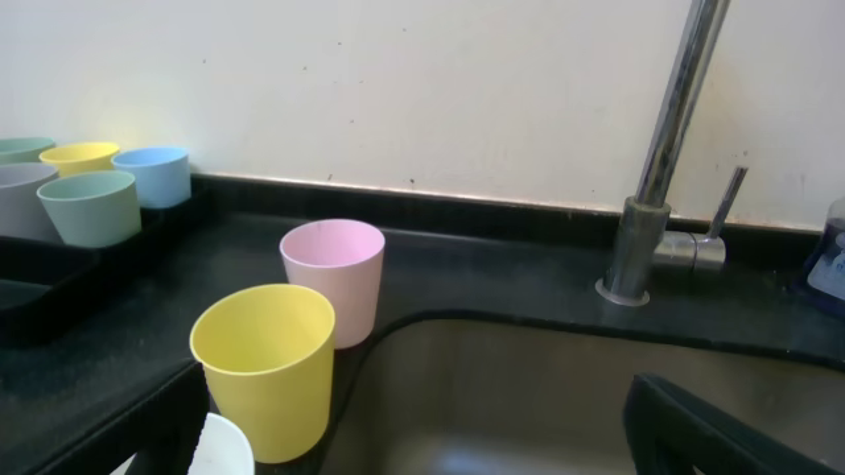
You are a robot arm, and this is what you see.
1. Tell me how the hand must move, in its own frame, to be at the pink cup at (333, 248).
77 millimeters to the left, 103 millimeters down and 241 millimeters forward
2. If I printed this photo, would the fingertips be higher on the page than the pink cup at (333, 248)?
no
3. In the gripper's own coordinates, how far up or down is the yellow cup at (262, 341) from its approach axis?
110 millimeters down
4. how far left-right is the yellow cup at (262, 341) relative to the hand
102 millimeters to the left
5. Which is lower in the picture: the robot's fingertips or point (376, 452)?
point (376, 452)
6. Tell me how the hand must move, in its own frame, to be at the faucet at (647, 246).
193 millimeters to the right, 107 millimeters down and 259 millimeters forward
